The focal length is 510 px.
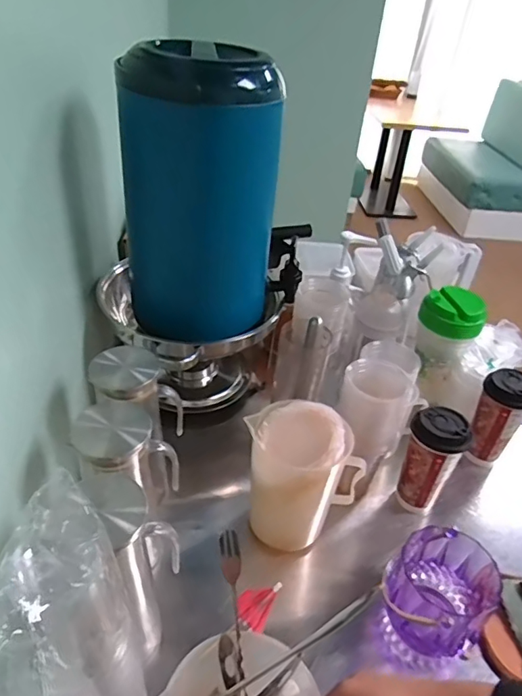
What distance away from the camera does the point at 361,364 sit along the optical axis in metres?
0.764

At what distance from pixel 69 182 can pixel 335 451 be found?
547 mm

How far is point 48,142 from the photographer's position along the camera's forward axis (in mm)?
654

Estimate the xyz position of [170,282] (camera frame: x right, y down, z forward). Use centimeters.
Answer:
(-15.3, -11.0, 86.8)

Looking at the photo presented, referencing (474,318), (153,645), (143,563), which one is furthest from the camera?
(474,318)

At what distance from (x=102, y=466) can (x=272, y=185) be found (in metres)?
0.499

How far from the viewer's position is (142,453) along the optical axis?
61.9cm

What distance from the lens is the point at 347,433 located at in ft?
2.276

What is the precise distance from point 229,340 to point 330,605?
18.20 inches

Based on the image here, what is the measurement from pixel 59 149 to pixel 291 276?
417 millimetres

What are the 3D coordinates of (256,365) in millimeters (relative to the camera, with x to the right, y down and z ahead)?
(-10, 39, 1130)

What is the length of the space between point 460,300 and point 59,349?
72.9 centimetres

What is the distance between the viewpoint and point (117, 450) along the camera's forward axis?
592 mm

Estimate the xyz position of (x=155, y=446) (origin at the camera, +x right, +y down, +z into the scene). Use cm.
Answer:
(-13.1, 12.2, 63.4)

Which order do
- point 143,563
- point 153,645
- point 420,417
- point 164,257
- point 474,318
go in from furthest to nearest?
point 474,318
point 164,257
point 420,417
point 153,645
point 143,563

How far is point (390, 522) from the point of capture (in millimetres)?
843

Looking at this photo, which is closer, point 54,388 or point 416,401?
point 54,388

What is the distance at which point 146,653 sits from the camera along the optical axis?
650 millimetres

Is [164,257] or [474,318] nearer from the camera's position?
[164,257]

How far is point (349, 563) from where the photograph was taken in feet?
2.716

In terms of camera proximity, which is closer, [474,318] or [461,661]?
[461,661]

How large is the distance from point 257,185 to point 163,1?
1.440m

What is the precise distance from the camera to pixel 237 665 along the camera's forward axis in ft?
1.559
